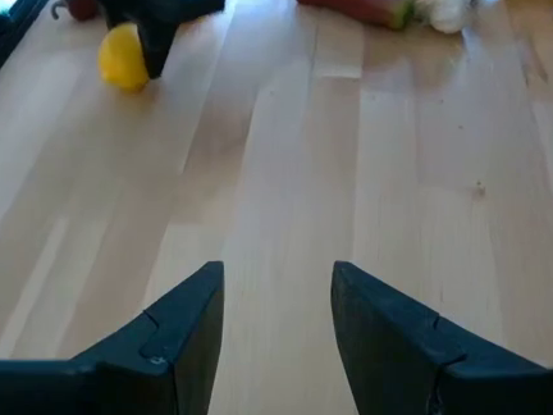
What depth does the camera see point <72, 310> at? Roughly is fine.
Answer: The depth is 0.28 m.
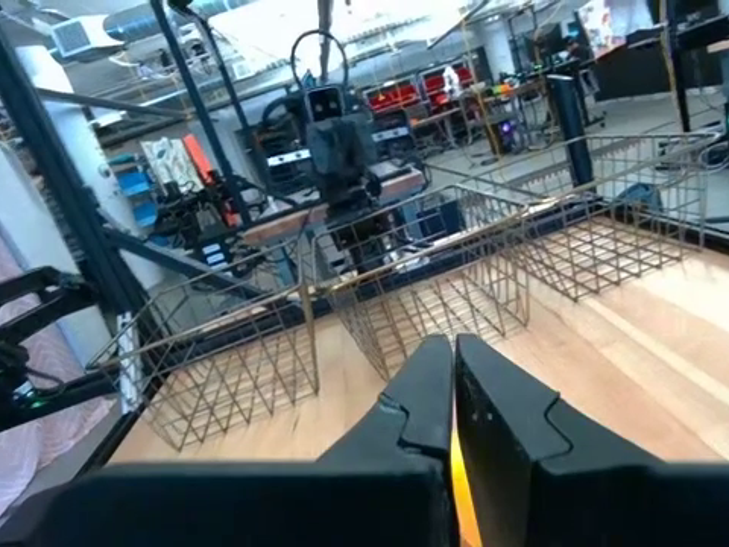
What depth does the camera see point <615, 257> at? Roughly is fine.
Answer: The depth is 0.58 m.
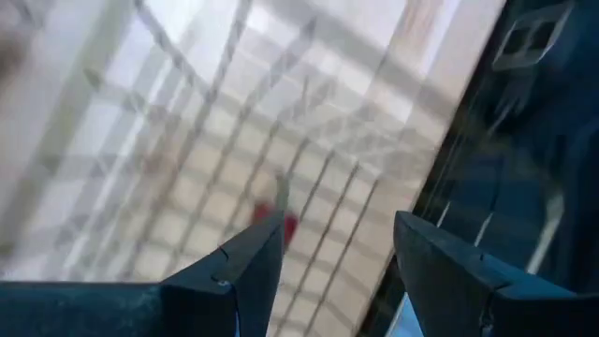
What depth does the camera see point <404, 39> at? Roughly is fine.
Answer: The depth is 0.26 m.
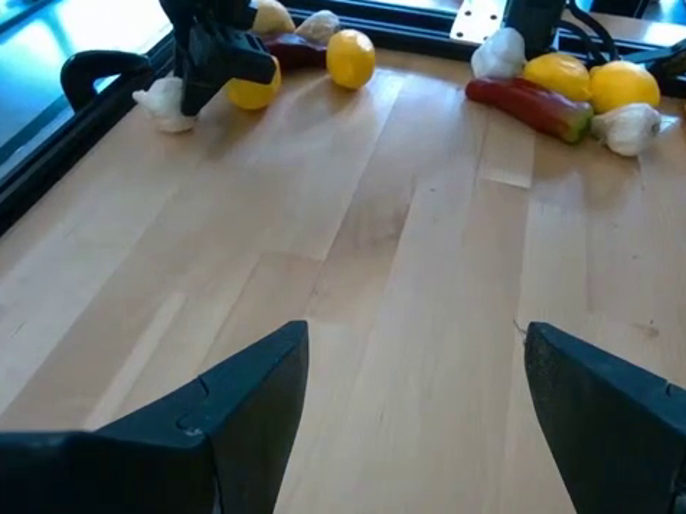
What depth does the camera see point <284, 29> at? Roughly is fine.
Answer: The depth is 0.50 m.
